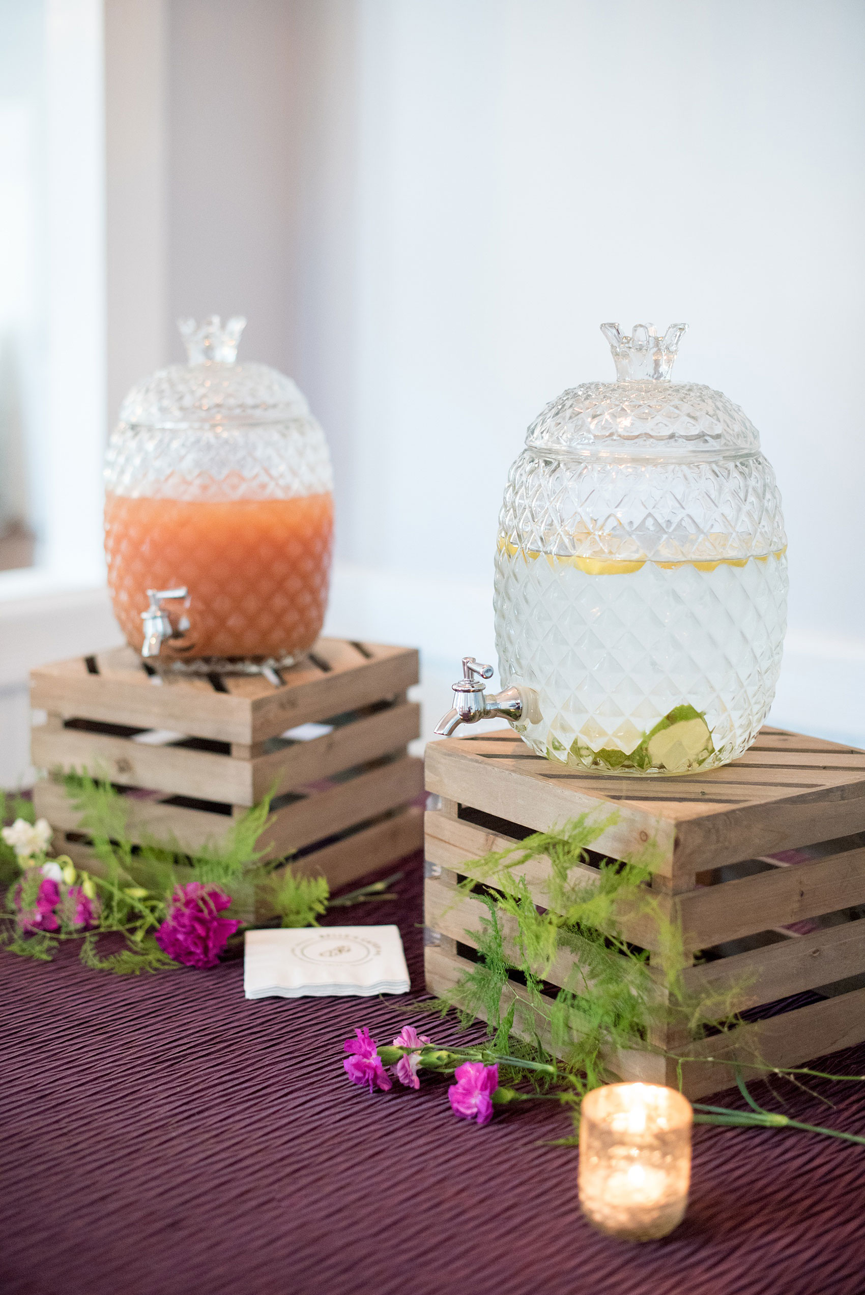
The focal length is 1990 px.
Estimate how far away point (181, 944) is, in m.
1.634
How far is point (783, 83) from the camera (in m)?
1.903
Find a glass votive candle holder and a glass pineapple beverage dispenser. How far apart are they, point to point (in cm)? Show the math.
Glass votive candle holder: pixel (635, 1159), depth ~ 123.0 cm
Glass pineapple beverage dispenser: pixel (635, 577), depth ~ 138.2 cm
Gap across the image ~ 36.7 cm
Depth gap = 138.2 - 123.0 = 15.2 cm
Straight-line distance = sqrt(gap across the image**2 + depth gap**2) = sqrt(36.7**2 + 15.2**2) = 39.7 cm
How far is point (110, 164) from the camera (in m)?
2.227
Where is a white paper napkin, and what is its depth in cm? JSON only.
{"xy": [324, 962], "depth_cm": 162.9}
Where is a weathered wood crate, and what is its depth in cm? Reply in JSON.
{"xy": [241, 751], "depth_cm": 170.3}
